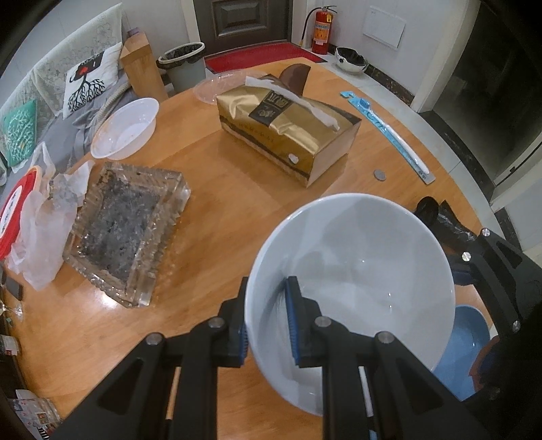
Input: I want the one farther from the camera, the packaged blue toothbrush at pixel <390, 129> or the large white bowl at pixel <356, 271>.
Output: The packaged blue toothbrush
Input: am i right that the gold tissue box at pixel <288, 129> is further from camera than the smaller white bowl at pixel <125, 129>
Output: No
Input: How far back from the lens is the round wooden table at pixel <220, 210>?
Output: About 23.3 centimeters
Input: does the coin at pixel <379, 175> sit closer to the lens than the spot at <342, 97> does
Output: Yes
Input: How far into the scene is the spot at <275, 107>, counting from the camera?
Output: About 19.6 centimeters
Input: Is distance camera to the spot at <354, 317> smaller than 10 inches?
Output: Yes
